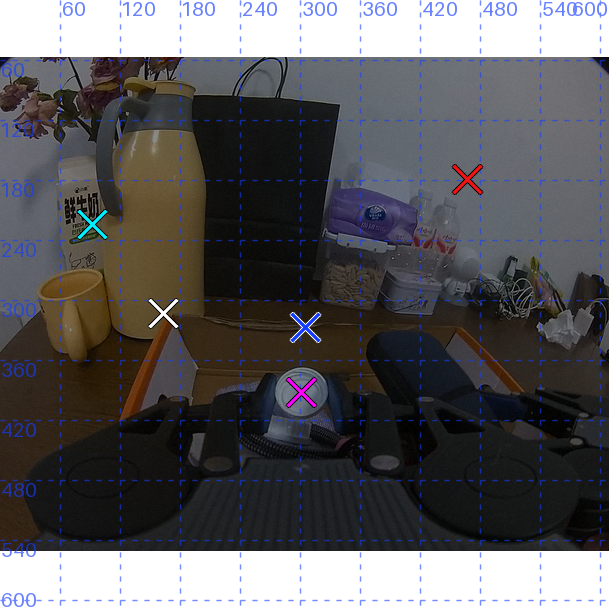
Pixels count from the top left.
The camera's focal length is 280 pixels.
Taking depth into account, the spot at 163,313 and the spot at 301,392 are 24.7 cm apart.
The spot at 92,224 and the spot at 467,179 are 73.6 cm apart.
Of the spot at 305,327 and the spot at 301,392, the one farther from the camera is the spot at 305,327.
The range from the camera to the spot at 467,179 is 51.6 cm.
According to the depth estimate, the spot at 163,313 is 31.3 cm from the camera.
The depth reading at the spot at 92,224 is 32.8 cm.
